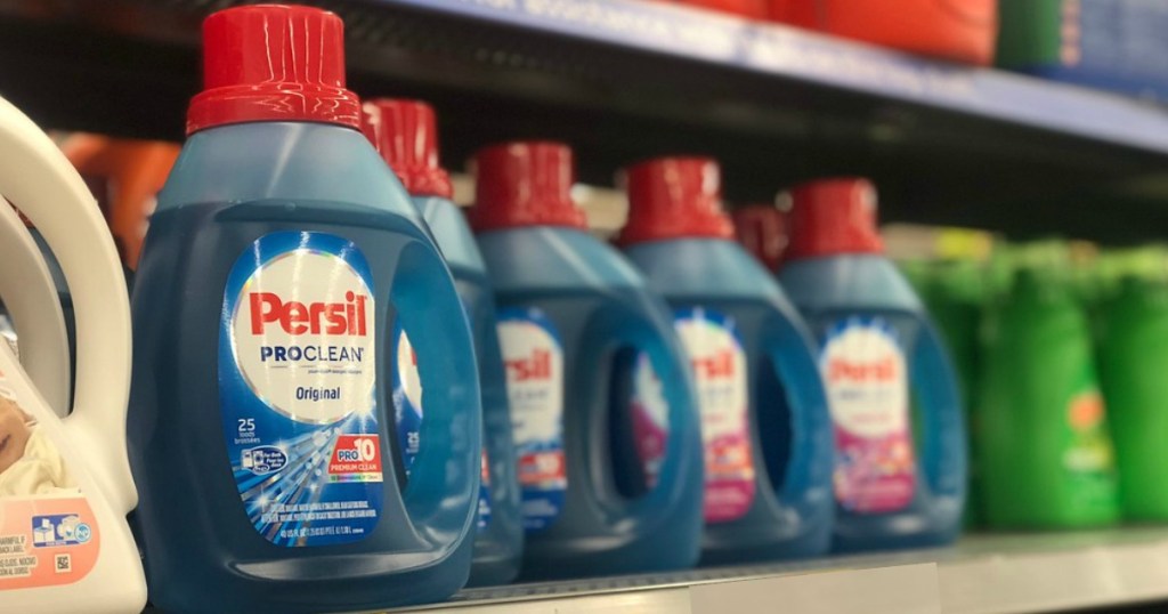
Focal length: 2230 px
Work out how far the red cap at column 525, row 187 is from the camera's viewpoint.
around 44.7 inches
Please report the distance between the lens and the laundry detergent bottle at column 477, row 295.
around 41.7 inches
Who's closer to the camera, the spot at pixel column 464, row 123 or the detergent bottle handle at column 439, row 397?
the detergent bottle handle at column 439, row 397
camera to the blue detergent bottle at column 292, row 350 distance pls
around 36.7 inches
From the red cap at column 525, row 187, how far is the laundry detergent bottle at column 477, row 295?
around 3.8 inches
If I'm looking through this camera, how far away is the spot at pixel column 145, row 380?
around 36.9 inches
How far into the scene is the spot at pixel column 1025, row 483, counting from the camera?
around 56.7 inches
